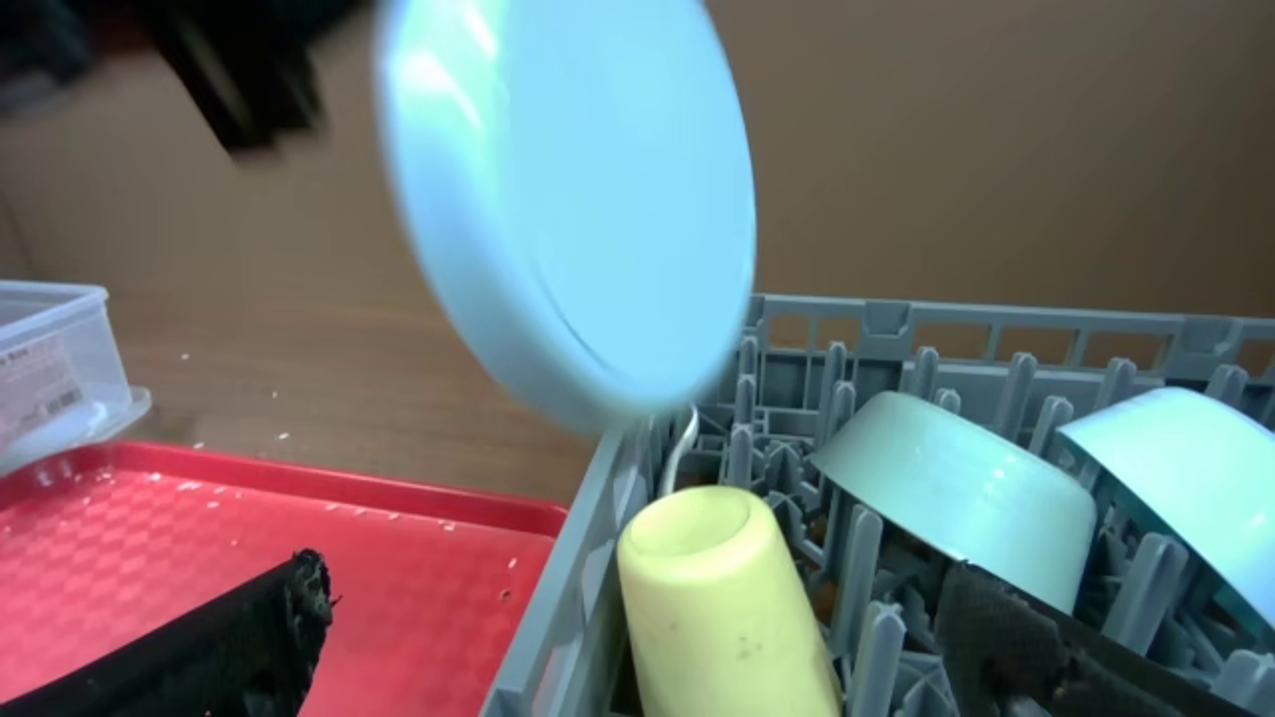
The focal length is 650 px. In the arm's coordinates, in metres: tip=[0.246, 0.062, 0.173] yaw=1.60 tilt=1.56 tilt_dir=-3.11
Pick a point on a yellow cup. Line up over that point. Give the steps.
Yellow cup: at (732, 660)
Where the gripper would land: below the image
Error right in the image ≈ 0.030 m
Error up in the image ≈ 0.074 m
Image right, in the arm's axes = (cos(yaw), sin(yaw)) = (cos(1.60), sin(1.60)) = (-0.029, 1.000)
Image up, in the arm's axes = (-sin(yaw), cos(yaw)) = (-1.000, -0.029)
Move = error right × image right + error up × image up = 0.030 × (-0.029, 1.000) + 0.074 × (-1.000, -0.029) = (-0.075, 0.028) m
New position = tip + move = (0.246, 0.062) + (-0.075, 0.028) = (0.171, 0.090) m
Length of the move = √((-0.075)² + 0.028²) = 0.080 m
Lined up already (within 0.02 m)? 0.080 ≥ 0.02, so no
